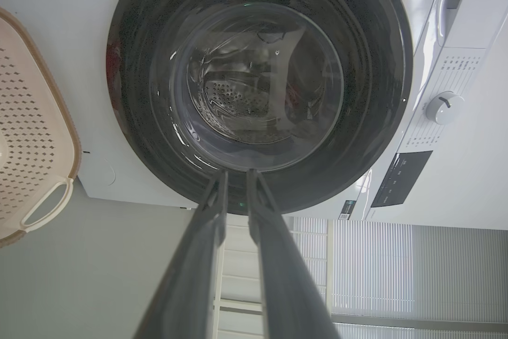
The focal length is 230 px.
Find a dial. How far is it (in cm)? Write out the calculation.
Position in the image: (444, 107)
Endpoints: (436, 123), (452, 92)
Size in the image = √((452 − 436)² + (123 − 92)²) = 35 px
Physical size ≈ 5.8 cm
Distance from the camera = focal length × physical size ÷ size in the image = 230 × 5.8 ÷ 35 = 38.1 cm
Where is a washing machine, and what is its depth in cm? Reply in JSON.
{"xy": [306, 91], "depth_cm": 42.6}
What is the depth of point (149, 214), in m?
1.062
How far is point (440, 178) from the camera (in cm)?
51.7
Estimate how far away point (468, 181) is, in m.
0.524
